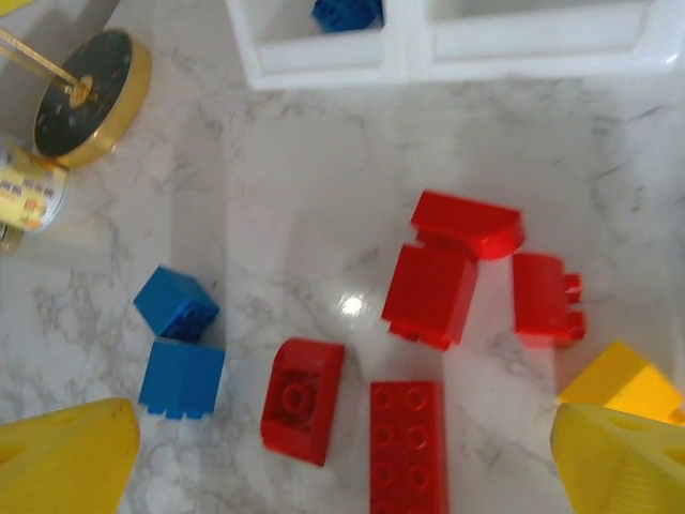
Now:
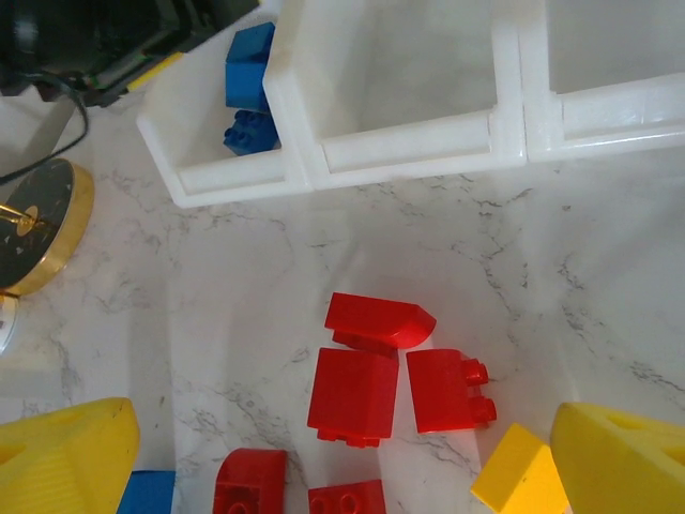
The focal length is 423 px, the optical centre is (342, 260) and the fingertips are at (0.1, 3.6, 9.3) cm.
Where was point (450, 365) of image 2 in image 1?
[554, 274]
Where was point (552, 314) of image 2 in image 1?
[663, 243]
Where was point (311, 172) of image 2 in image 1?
[412, 60]
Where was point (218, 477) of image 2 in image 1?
[276, 358]
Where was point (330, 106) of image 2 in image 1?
out of view
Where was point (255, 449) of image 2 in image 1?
[313, 339]
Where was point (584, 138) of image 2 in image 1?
out of view
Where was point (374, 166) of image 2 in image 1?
[488, 59]
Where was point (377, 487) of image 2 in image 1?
[441, 389]
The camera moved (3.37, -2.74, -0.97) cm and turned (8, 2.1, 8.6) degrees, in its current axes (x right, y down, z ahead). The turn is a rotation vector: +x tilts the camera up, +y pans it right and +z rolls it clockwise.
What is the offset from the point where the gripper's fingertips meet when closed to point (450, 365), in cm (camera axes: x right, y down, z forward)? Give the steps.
Match in image 1: (554, 274)
Lens distortion: small
Corrected for the turn = (554, 274) rotated by (-8, -2.1, -8.6) degrees = (541, 302)
Disparity in x = 541 - 450 = 91 px
Pixels from centre = 541 - 342 = 199 px
Depth = (focal length * move right - pixels from centre * move ahead) / disparity = (423 * 3.37 - 199 * (-0.97)) / 91 = (1425.51 - (-193.03)) / 91 = 1618.54 / 91 = 17.8 cm
Right of the camera = (x - centre x) * depth / focal length = (450 - 342) * 17.8 / 423 = 4.5 cm
Down from the camera = (y - centre y) * depth / focal length = (365 - 260) * 17.8 / 423 = 4.4 cm
Offset = (right, down, depth) - fingertips = (4.5, 4.4, 17.8) - (0.1, 3.6, 9.3) = (4.4, 0.8, 8.5) cm
Is that point where the fingertips would close? no
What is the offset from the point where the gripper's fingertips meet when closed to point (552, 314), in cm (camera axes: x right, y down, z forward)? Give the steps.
Match in image 1: (663, 243)
Lens distortion: small
Corrected for the turn = (663, 243) rotated by (-8, -2.1, -8.6) degrees = (637, 256)
Disparity in x = 637 - 552 = 85 px
Pixels from centre = 637 - 342 = 295 px
Depth = (focal length * move right - pixels from centre * move ahead) / disparity = (423 * 3.37 - 295 * (-0.97)) / 85 = (1425.51 - (-286.15)) / 85 = 1711.66 / 85 = 20.1 cm
Right of the camera: about 10.1 cm
Down from the camera: about 2.6 cm
Offset = (right, down, depth) - fingertips = (10.1, 2.6, 20.1) - (0.1, 3.6, 9.3) = (10.0, -1.0, 10.8) cm
Is that point where the fingertips would close? no
